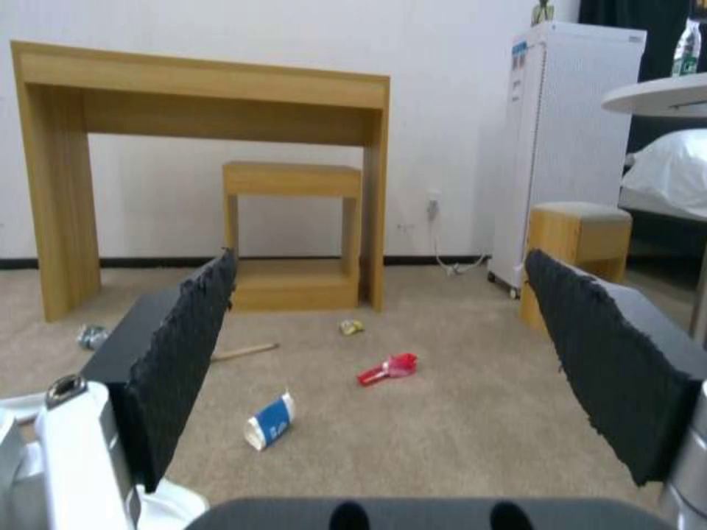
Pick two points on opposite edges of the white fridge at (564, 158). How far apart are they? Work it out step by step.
Actual span: about 58.3 cm
Edges: (503, 152), (619, 165)
Span in the image = sqrt((619 - 503)^2 + (165 - 152)^2) = 117 px
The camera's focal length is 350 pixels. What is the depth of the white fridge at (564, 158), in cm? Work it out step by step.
Distance = focal length * actual span / span in the image = 350 * 58.3 / 117 = 174.4 cm
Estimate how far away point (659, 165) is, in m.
2.21
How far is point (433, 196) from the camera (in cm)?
229.5
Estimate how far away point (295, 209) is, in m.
2.14
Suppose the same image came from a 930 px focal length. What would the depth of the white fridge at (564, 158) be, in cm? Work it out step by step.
Distance = focal length * actual span / span in the image = 930 * 58.3 / 117 = 463.4 cm
